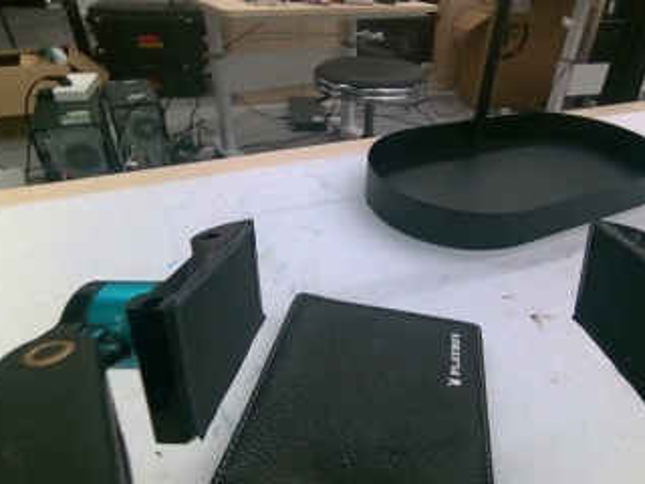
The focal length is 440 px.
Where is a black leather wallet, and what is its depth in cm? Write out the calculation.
Location: (357, 398)
Endpoints: (254, 389), (484, 389)
Size in the image = 484 - 254 = 230 px
True size ≈ 9.8 cm
Depth = focal length * true size / size in the image = 440 * 9.8 / 230 = 18.7 cm
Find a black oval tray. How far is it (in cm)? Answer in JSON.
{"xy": [517, 176], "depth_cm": 40.7}
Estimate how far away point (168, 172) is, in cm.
37.3
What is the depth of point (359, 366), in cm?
19.5
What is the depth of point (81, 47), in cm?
228.0
